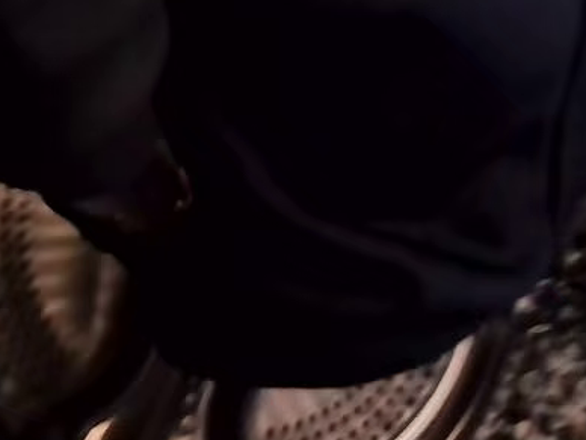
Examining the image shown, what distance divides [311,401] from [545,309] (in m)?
0.22

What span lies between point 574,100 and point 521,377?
1.237 ft

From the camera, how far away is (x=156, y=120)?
4.01 inches

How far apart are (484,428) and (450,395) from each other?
0.112 ft

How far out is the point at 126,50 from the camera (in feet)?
0.25

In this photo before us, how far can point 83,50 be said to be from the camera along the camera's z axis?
0.07 meters

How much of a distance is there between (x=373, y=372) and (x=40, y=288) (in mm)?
308

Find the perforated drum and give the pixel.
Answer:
(38, 295)

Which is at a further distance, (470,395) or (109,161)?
(470,395)

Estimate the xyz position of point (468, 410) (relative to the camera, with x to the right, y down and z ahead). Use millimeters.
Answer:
(149, 165, 451)

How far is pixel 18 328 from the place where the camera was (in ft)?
1.18

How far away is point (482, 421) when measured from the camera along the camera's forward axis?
1.454 feet

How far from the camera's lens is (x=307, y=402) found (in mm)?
474

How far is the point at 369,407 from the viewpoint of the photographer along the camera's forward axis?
47.1 centimetres

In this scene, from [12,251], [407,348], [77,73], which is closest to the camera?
[77,73]

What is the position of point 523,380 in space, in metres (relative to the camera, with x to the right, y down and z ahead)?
(0.184, 0.131, 0.433)

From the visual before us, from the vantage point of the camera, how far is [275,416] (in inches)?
18.22

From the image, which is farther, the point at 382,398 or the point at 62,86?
the point at 382,398
